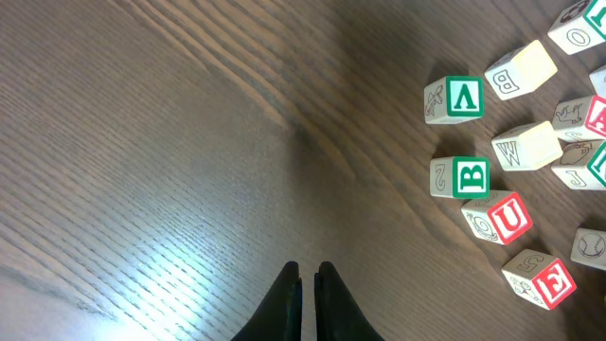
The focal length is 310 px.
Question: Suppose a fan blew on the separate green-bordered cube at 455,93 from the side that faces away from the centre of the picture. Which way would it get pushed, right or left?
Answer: left

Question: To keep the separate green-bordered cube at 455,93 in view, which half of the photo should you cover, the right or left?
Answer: left

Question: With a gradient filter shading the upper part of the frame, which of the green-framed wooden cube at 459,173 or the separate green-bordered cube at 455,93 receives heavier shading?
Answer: the separate green-bordered cube

